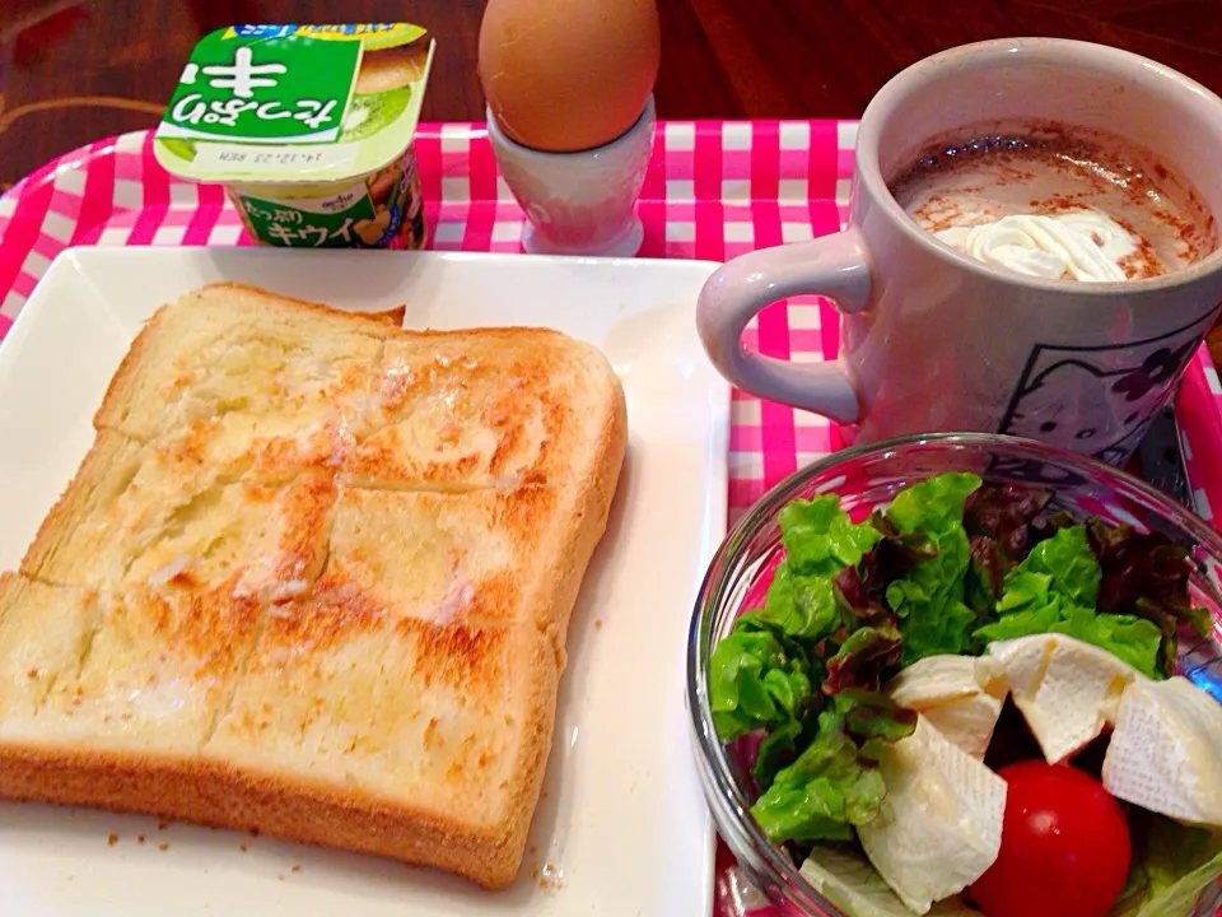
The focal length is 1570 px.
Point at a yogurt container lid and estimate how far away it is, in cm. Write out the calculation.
Position in the image: (295, 102)
Endpoints: (155, 133), (428, 74)
Apparent size = √((428 − 155)² + (133 − 74)²) = 279 px
Real size ≈ 7.6 cm
Distance = focal length × real size / apparent size = 1570 × 7.6 / 279 = 42.8 cm
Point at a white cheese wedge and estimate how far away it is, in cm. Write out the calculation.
Position in the image: (1058, 688)
Endpoints: (982, 656), (1115, 713)
Apparent size = √((1115 − 982)² + (713 − 656)²) = 145 px
Real size ≈ 2.9 cm
Distance = focal length × real size / apparent size = 1570 × 2.9 / 145 = 31.4 cm
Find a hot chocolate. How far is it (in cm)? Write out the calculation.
Position in the image: (1057, 203)
Endpoints: (891, 180), (1214, 228)
Apparent size = √((1214 − 891)² + (228 − 180)²) = 327 px
Real size ≈ 7.4 cm
Distance = focal length × real size / apparent size = 1570 × 7.4 / 327 = 35.5 cm
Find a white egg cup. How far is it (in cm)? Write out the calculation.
Position in the image: (579, 191)
Endpoints: (512, 191), (639, 191)
Apparent size = 639 − 512 = 127 px
Real size ≈ 3.5 cm
Distance = focal length × real size / apparent size = 1570 × 3.5 / 127 = 43.3 cm
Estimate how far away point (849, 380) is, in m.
0.367
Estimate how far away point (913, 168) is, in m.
0.362
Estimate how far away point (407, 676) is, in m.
0.350
